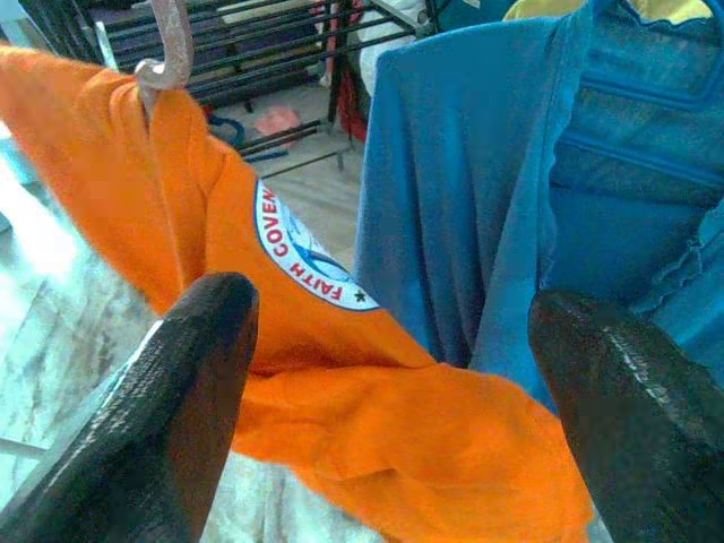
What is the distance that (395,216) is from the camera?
0.386 meters

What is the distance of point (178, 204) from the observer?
0.600 ft

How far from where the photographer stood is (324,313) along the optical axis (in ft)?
0.660

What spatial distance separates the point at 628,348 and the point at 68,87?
0.209 m

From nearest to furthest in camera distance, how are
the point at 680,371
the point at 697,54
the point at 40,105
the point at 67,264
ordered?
the point at 680,371 → the point at 40,105 → the point at 697,54 → the point at 67,264

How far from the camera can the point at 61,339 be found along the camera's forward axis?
1026mm

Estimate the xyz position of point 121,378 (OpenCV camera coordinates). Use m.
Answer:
(-0.034, 0.015, 0.064)

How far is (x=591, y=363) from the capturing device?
0.253 feet

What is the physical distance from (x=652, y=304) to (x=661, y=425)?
13.22 inches

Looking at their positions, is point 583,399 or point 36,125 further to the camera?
point 36,125

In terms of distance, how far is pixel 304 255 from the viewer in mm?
192

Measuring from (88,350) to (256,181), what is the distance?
3.354 feet

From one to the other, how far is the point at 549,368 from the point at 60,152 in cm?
20.1

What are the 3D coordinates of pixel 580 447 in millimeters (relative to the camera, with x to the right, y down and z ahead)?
(38, 32, 81)

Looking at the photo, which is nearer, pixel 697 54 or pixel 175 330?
pixel 175 330

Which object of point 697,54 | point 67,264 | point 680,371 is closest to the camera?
point 680,371

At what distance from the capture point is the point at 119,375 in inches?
2.55

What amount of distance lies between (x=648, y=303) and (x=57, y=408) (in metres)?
1.043

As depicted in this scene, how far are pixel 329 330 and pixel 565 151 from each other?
0.690 feet

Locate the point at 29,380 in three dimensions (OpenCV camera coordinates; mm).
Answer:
(-709, 238, 963)

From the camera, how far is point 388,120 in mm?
343

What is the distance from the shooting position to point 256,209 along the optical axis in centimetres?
18.2

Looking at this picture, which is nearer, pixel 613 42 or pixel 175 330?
pixel 175 330
